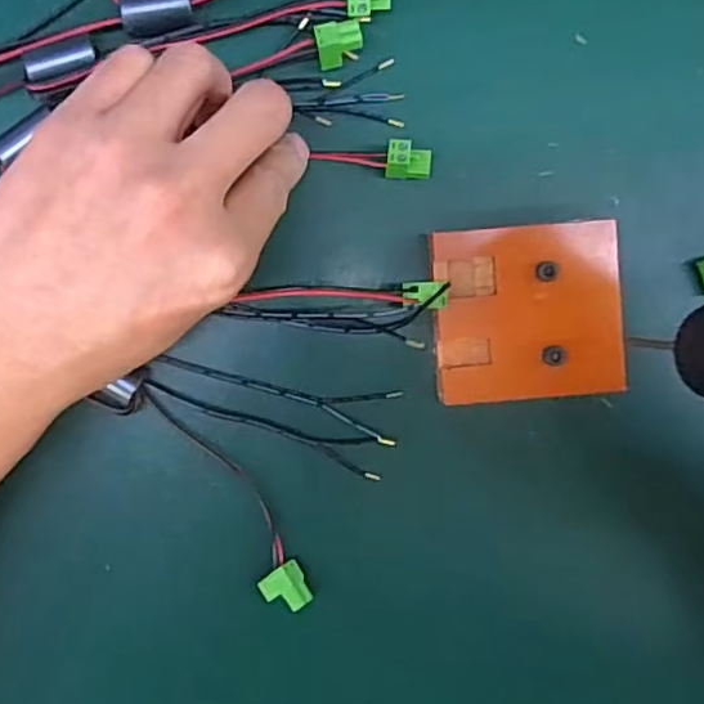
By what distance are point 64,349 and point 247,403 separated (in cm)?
10.3

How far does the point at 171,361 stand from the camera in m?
0.308

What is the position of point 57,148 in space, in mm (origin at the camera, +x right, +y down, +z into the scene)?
(-93, -64, 220)

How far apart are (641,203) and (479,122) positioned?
77mm

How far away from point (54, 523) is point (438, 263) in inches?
7.78

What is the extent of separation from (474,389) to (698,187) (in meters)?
0.129

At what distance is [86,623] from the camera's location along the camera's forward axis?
32.0 cm

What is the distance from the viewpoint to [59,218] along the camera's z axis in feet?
0.719

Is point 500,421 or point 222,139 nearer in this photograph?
point 222,139

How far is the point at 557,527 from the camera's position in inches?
13.36

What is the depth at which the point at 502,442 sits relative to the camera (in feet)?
1.078

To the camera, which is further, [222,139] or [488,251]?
[488,251]

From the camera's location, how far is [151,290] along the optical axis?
224 mm

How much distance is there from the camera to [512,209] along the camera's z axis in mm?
326

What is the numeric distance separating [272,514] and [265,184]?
144 mm

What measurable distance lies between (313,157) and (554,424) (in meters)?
0.154

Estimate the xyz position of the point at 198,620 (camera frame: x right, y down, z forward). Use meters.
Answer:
(-0.068, 0.118, 0.327)

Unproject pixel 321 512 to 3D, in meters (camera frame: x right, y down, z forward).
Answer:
(-0.014, 0.069, 0.325)

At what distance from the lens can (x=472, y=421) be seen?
325mm

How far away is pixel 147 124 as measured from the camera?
0.227 metres
